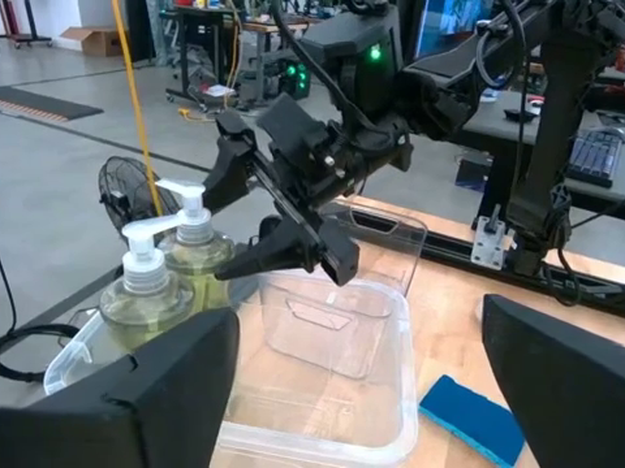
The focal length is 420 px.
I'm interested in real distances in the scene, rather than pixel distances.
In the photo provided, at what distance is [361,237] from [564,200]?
0.33m

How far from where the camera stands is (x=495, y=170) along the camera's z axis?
993mm

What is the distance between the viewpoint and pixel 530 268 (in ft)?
2.23

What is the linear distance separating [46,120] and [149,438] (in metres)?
4.34

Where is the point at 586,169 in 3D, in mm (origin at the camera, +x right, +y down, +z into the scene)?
(628, -147, 951)

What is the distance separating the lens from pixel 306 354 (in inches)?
19.83

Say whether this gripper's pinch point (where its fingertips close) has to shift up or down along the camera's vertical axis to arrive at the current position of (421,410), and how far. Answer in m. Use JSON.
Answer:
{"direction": "down", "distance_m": 0.172}

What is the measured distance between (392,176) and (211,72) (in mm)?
2688

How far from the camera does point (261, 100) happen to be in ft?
15.99

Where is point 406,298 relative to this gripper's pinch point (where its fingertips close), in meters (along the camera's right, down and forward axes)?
(0.132, 0.078, 0.526)

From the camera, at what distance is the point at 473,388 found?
495 mm

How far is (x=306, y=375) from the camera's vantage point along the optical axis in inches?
19.37

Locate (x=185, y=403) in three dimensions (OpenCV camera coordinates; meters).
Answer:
(-0.023, 0.030, 0.075)

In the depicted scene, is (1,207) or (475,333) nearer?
(475,333)

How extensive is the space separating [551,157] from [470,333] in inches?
10.56

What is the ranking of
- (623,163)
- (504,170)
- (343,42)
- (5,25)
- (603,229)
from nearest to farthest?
(343,42)
(504,170)
(623,163)
(603,229)
(5,25)

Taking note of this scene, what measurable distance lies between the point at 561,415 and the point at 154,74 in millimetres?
6124

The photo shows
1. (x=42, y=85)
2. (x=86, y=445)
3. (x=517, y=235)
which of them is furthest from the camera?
(x=42, y=85)

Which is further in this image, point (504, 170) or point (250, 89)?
point (250, 89)

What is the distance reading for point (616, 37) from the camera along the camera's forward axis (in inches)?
17.77

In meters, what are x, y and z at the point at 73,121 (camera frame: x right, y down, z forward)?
(-2.098, -0.989, 3.706)

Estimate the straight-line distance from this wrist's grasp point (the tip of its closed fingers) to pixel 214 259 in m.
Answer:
0.25

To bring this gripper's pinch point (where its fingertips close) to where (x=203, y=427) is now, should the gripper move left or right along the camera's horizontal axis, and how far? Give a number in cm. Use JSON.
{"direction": "left", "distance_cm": 3.3}

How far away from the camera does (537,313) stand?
91mm

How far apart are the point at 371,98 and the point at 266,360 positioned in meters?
0.33

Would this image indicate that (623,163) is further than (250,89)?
No

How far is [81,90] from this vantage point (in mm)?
4599
